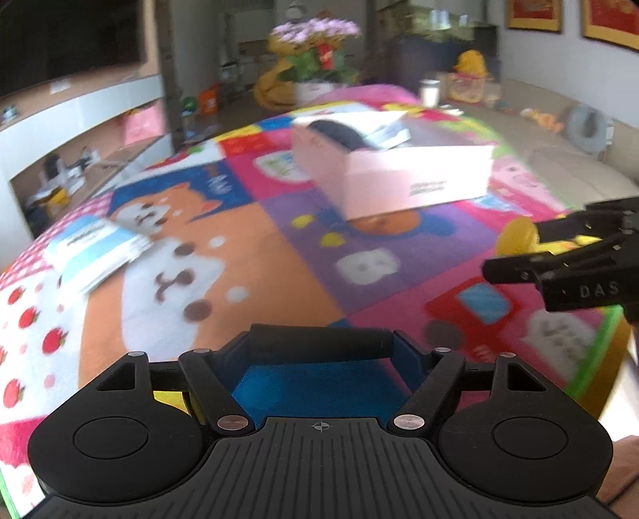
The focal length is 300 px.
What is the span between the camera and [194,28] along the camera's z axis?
299.6cm

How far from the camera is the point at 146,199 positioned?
0.36 m

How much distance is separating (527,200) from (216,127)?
3.06 meters

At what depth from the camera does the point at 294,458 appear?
49mm

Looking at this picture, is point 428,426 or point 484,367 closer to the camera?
point 428,426

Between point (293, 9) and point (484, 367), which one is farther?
point (293, 9)

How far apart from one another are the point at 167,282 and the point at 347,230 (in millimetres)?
168

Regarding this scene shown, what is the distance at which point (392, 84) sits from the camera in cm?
217.4

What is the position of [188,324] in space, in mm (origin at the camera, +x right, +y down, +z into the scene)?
(-92, 43, 192)

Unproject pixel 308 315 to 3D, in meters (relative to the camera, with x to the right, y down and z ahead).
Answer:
(-0.008, 0.035, 0.198)

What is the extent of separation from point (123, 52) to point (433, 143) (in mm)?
2178

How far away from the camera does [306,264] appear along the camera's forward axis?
0.24m

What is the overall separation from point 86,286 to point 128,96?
1.93 metres

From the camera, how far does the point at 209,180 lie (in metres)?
0.39

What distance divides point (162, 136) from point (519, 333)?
2458 millimetres

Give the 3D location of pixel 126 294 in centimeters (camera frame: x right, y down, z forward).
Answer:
(-16.5, 2.7, 21.6)

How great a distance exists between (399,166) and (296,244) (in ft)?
0.41

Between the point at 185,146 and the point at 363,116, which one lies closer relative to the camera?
the point at 363,116

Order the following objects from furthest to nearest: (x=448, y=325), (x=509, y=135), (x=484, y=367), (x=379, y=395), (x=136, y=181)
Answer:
(x=509, y=135)
(x=136, y=181)
(x=448, y=325)
(x=379, y=395)
(x=484, y=367)

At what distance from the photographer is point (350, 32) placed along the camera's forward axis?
1054 millimetres

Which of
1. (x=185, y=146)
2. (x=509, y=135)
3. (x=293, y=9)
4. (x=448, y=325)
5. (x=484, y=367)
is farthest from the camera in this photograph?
(x=293, y=9)

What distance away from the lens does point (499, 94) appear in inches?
67.80

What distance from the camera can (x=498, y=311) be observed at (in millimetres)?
191
